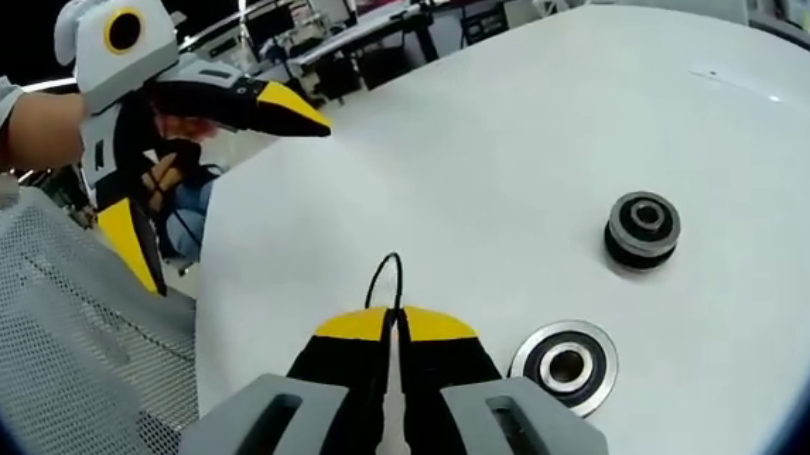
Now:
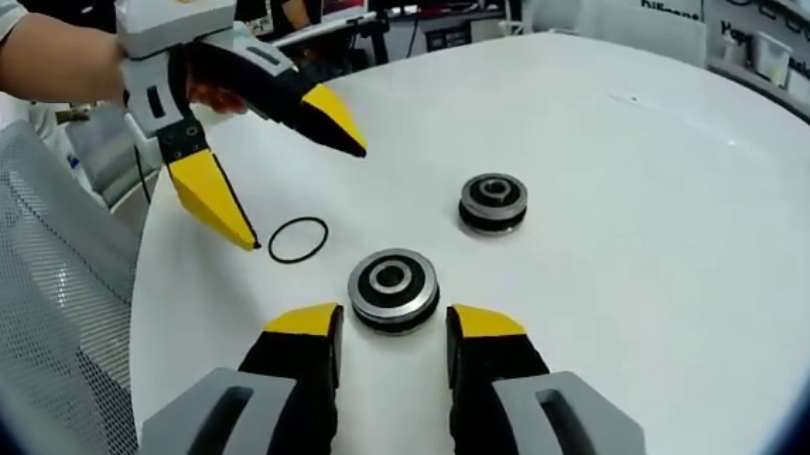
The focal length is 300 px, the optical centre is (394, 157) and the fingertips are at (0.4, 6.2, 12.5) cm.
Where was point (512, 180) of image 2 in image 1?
[661, 201]
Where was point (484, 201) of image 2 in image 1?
[637, 233]
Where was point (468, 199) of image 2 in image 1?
[618, 229]
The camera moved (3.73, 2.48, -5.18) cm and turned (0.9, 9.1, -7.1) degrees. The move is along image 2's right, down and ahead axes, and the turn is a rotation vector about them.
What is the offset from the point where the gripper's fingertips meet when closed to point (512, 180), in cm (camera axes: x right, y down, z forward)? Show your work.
Same point in image 1: (661, 201)
Lens distortion: too large to triangulate
Depth: about 18.2 cm
Right of the camera: about 7.6 cm
Down from the camera: about 1.5 cm
From the fingertips = (right, down, depth) - fingertips = (7.6, 1.5, 18.2) - (0.4, 6.2, 12.5) = (7.2, -4.7, 5.7) cm
Between the fingers? no
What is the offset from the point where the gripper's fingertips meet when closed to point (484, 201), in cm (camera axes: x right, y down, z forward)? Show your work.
Same point in image 1: (637, 233)
Lens distortion: too large to triangulate
Depth: about 17.0 cm
Right of the camera: about 5.3 cm
Down from the camera: about 2.6 cm
From the fingertips = (right, down, depth) - fingertips = (5.3, 2.6, 17.0) - (0.4, 6.2, 12.5) = (4.9, -3.6, 4.5) cm
Between the fingers? no
